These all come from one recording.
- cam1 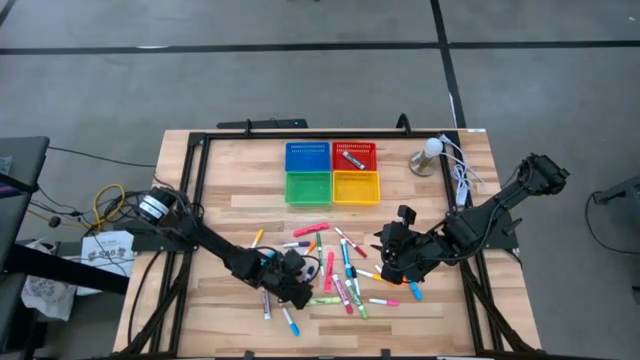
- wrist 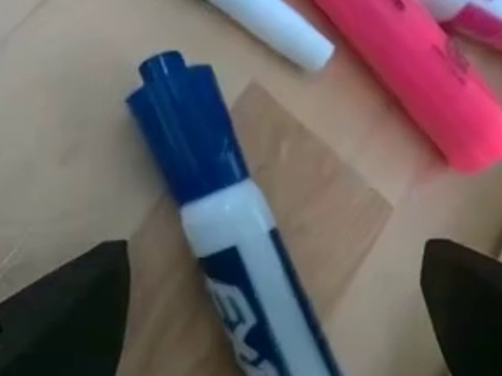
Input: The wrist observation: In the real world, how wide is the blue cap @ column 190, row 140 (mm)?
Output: 16 millimeters
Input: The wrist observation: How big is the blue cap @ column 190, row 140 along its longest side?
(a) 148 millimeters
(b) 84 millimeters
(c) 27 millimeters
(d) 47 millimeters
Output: c
